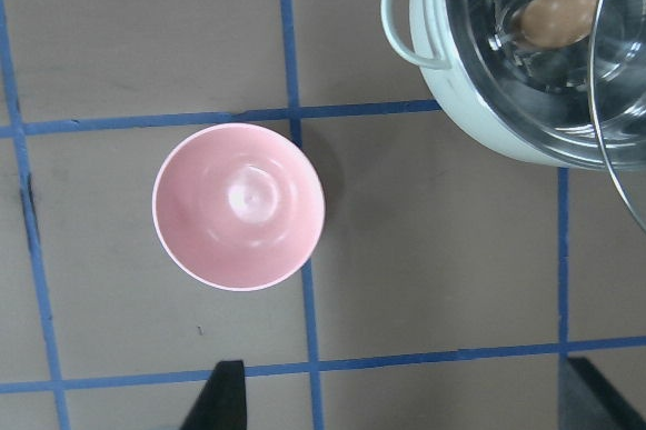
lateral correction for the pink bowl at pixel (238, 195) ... Left by 117 mm
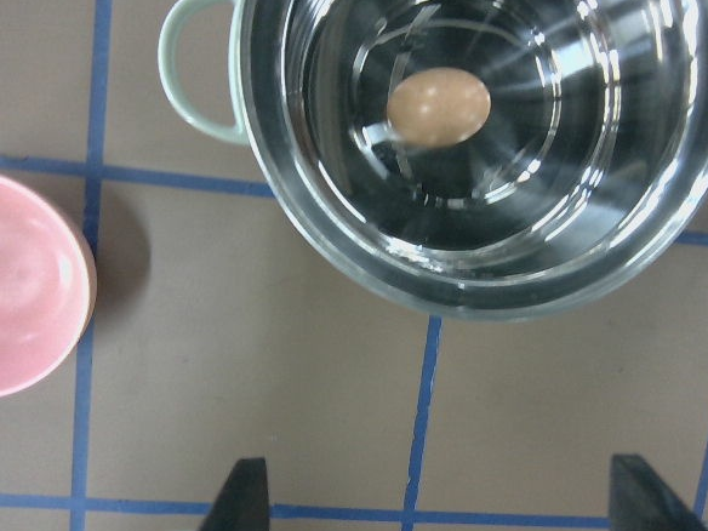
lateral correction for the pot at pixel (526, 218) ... Right by 70 mm
